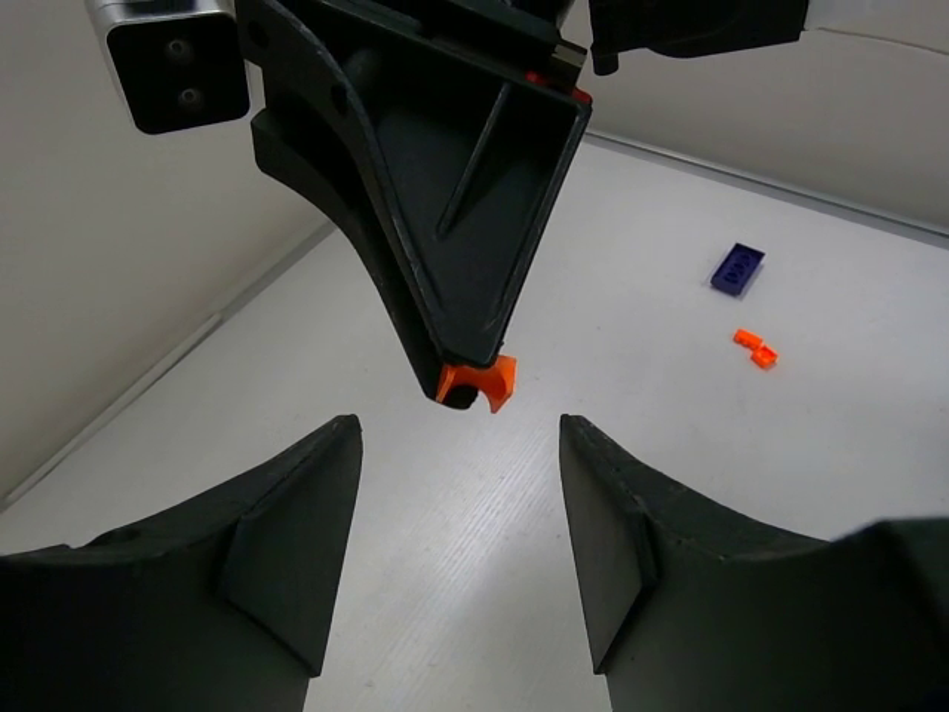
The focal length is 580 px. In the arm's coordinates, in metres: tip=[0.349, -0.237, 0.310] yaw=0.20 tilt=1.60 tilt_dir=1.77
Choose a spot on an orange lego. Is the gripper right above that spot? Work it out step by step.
Orange lego: at (478, 381)
Going straight down, the gripper lands at: (456, 427)
Offset right in the image ≈ 0.007 m
Offset up in the image ≈ 0.003 m
Image right, in the arm's axes = (cos(yaw), sin(yaw)) = (cos(0.20), sin(0.20)) = (0.980, 0.199)
Image up, in the arm's axes = (-sin(yaw), cos(yaw)) = (-0.199, 0.980)
Move = offset right × image right + offset up × image up = 0.007 × (0.980, 0.199) + 0.003 × (-0.199, 0.980) = (0.006, 0.004) m
Goal = tip + move = (0.349, -0.237) + (0.006, 0.004) = (0.355, -0.233) m
Length of the move = √(0.006² + 0.004²) = 0.007 m
Lined up (within 0.02 m)? 0.007 < 0.02, so yes
